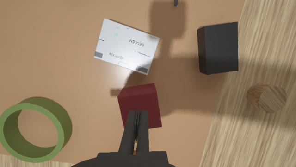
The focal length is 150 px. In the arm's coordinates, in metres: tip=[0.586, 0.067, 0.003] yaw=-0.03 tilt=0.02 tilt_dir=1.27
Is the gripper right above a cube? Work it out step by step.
Cube: pixel (141, 102)
Going straight down, the gripper lands at: (139, 112)
Error right in the picture ≈ 0.003 m
Error up in the picture ≈ 0.013 m
Picture right, in the arm's axes = (cos(yaw), sin(yaw)) = (cos(-0.03), sin(-0.03)) = (1.000, -0.030)
Picture up, in the arm's axes = (-sin(yaw), cos(yaw)) = (0.030, 1.000)
Move = error right × picture right + error up × picture up = 0.003 × (1.000, -0.030) + 0.013 × (0.030, 1.000) = (0.003, 0.013) m
Goal = tip + move = (0.586, 0.067) + (0.003, 0.013) = (0.589, 0.080) m
Length of the move = √(0.003² + 0.013²) = 0.013 m
Lined up (within 0.02 m)? 0.013 < 0.02, so yes
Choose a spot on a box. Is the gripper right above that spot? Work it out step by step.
Box: pixel (126, 47)
Going straight down, the gripper lands at: (139, 112)
Error right in the picture ≈ -0.015 m
Error up in the picture ≈ 0.079 m
Picture right, in the arm's axes = (cos(yaw), sin(yaw)) = (cos(-0.03), sin(-0.03)) = (1.000, -0.030)
Picture up, in the arm's axes = (-sin(yaw), cos(yaw)) = (0.030, 1.000)
Move = error right × picture right + error up × picture up = -0.015 × (1.000, -0.030) + 0.079 × (0.030, 1.000) = (-0.013, 0.079) m
Goal = tip + move = (0.586, 0.067) + (-0.013, 0.079) = (0.573, 0.146) m
Length of the move = √((-0.013)² + 0.079²) = 0.080 m
Lined up (within 0.02 m)? 0.080 ≥ 0.02, so no
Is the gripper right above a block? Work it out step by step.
Block: pixel (218, 48)
Going straight down, the gripper lands at: (139, 112)
Error right in the picture ≈ 0.101 m
Error up in the picture ≈ 0.074 m
Picture right, in the arm's axes = (cos(yaw), sin(yaw)) = (cos(-0.03), sin(-0.03)) = (1.000, -0.030)
Picture up, in the arm's axes = (-sin(yaw), cos(yaw)) = (0.030, 1.000)
Move = error right × picture right + error up × picture up = 0.101 × (1.000, -0.030) + 0.074 × (0.030, 1.000) = (0.103, 0.071) m
Goal = tip + move = (0.586, 0.067) + (0.103, 0.071) = (0.689, 0.138) m
Length of the move = √(0.103² + 0.071²) = 0.125 m
Lined up (within 0.02 m)? 0.125 ≥ 0.02, so no
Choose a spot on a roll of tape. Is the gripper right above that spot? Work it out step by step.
Roll of tape: pixel (21, 144)
Going straight down, the gripper lands at: (139, 112)
Error right in the picture ≈ -0.185 m
Error up in the picture ≈ -0.064 m
Picture right, in the arm's axes = (cos(yaw), sin(yaw)) = (cos(-0.03), sin(-0.03)) = (1.000, -0.030)
Picture up, in the arm's axes = (-sin(yaw), cos(yaw)) = (0.030, 1.000)
Move = error right × picture right + error up × picture up = -0.185 × (1.000, -0.030) + (-0.064) × (0.030, 1.000) = (-0.187, -0.058) m
Goal = tip + move = (0.586, 0.067) + (-0.187, -0.058) = (0.399, 0.009) m
Length of the move = √((-0.187)² + (-0.058)²) = 0.196 m
Lined up (within 0.02 m)? 0.196 ≥ 0.02, so no
